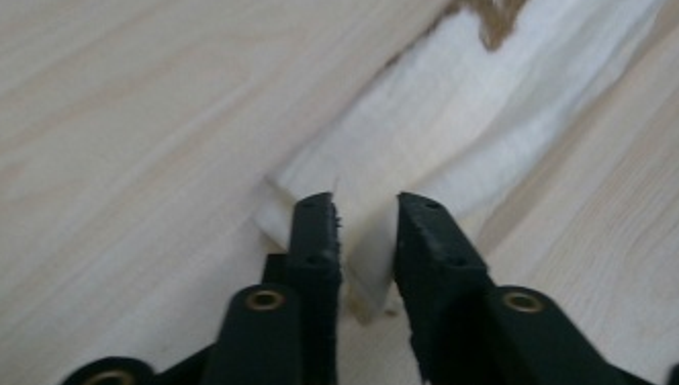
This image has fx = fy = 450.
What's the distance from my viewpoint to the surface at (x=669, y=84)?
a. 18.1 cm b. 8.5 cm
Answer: a
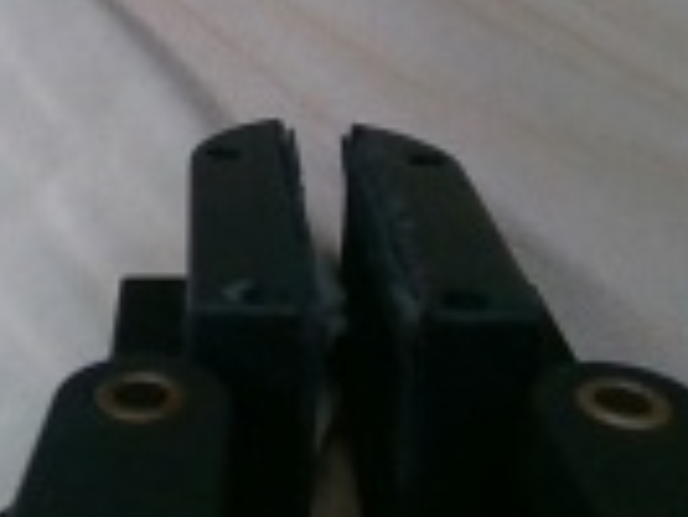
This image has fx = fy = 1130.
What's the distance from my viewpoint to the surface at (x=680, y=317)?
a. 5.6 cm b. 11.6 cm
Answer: b
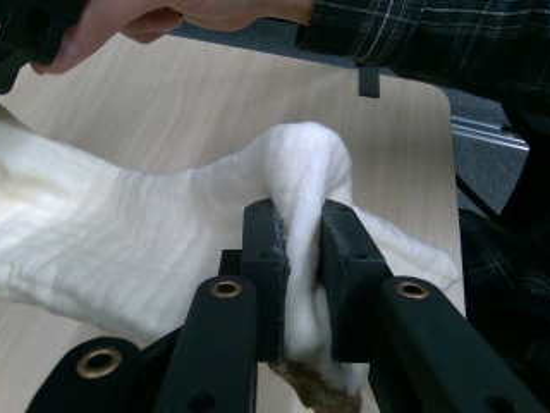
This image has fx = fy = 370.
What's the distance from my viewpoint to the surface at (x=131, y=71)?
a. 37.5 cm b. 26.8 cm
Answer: a
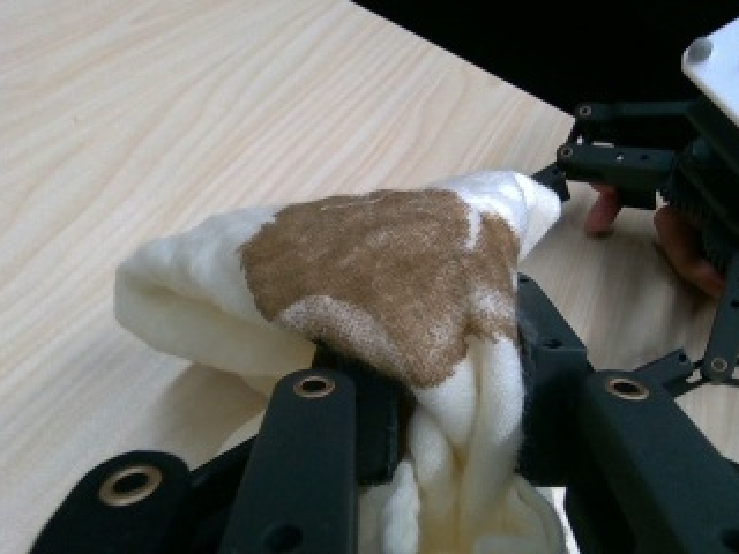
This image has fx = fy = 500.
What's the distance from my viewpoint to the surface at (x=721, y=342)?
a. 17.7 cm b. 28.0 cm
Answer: a
